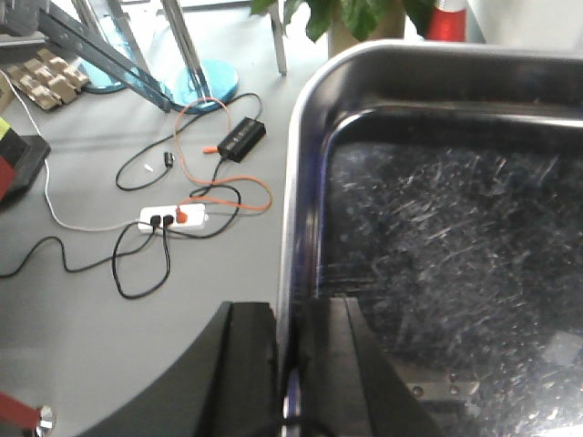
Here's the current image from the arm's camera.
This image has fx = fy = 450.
Q: distance between pixel (124, 304) and pixel (325, 239), in m? A rough figure will do.
1.2 m
How much distance separates the camera from pixel (124, 304), in m? A rough figure will do.
1.3 m
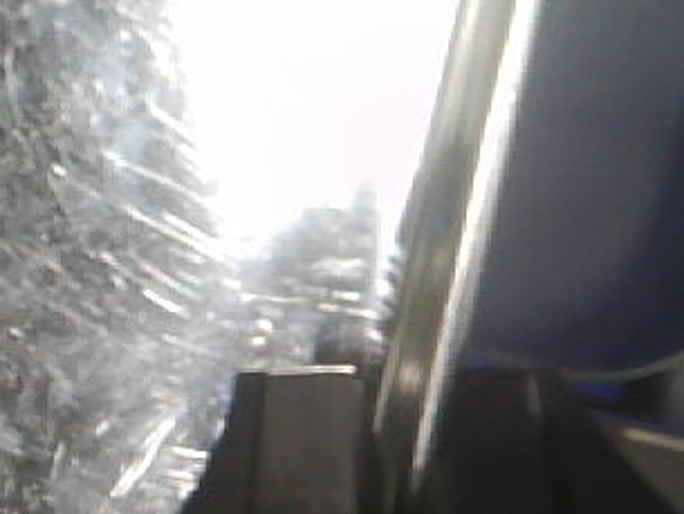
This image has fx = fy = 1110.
How much distance separates the camera from pixel (301, 456), in m? A rough figure will do.
0.1 m
